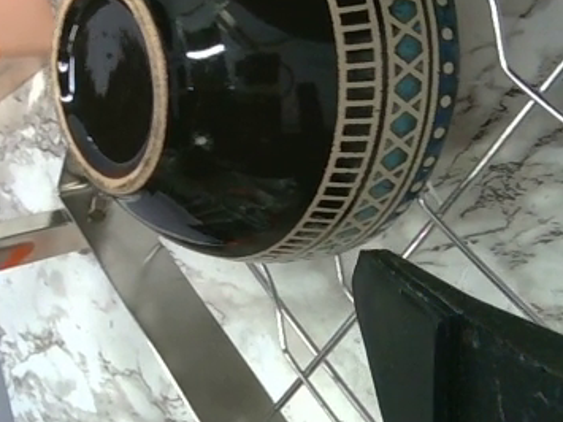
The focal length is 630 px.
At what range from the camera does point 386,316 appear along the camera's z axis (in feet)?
0.431

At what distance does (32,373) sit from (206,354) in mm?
389

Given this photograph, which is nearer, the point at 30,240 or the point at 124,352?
the point at 30,240

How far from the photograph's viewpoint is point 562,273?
0.627 feet

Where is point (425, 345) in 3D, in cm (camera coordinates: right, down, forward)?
(2.4, 2.3, 11.0)

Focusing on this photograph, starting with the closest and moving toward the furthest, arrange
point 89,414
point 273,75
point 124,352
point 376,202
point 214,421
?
point 273,75, point 376,202, point 214,421, point 124,352, point 89,414

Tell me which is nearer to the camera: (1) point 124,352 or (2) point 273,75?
(2) point 273,75

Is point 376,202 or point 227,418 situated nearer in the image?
point 376,202

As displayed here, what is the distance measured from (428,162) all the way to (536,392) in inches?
2.94

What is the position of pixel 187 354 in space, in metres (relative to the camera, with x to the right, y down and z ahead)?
(-0.034, 0.051, 0.223)

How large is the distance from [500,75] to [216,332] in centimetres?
13.0

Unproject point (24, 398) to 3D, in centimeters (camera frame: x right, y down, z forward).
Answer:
(-24.6, 18.1, 57.7)

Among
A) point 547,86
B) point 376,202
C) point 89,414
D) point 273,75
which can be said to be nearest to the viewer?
point 273,75

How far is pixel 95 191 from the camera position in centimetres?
25.5

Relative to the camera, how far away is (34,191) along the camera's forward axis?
0.460 metres

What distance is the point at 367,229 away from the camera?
15.4 cm

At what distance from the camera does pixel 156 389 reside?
38.1cm

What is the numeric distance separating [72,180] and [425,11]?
16.9 centimetres

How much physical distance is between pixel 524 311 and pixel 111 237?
0.152 meters

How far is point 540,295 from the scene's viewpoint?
197 millimetres

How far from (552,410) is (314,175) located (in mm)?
69

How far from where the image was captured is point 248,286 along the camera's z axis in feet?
0.969

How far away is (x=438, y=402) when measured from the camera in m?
0.106
